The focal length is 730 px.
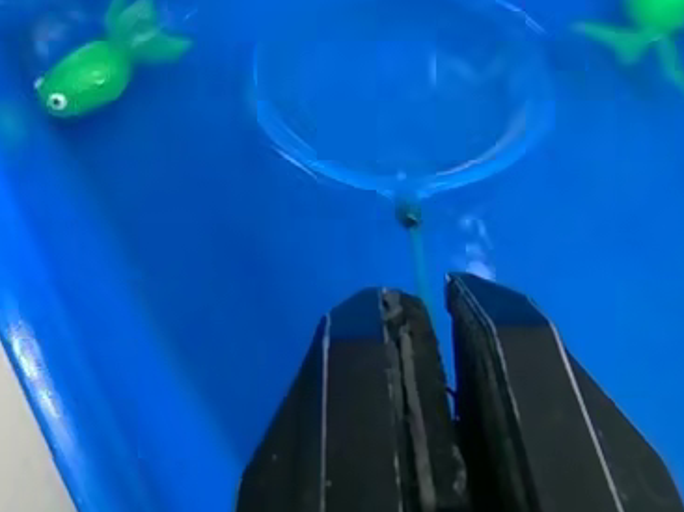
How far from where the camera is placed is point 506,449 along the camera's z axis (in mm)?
63

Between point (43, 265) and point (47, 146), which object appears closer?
point (43, 265)

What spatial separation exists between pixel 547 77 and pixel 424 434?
137 millimetres

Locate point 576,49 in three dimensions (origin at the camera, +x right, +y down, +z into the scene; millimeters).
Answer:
(60, -53, 183)

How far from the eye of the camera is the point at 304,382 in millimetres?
69

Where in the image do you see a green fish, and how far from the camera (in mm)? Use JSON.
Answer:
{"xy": [99, 69], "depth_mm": 174}

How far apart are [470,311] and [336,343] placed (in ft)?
0.05

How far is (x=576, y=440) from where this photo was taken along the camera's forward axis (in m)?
0.06

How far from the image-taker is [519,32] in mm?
183

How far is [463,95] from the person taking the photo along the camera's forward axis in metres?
0.18

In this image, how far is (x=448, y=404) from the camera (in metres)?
0.07

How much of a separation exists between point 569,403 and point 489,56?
0.435ft

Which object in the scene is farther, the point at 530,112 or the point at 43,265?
the point at 530,112

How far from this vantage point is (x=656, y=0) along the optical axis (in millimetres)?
176

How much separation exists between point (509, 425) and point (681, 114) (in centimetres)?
14.2

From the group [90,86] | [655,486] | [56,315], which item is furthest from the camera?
[90,86]

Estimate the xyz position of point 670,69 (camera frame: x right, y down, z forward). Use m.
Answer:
(0.084, -0.047, 0.181)

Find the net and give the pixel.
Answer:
(399,86)

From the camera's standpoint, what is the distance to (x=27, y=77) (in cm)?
18.0
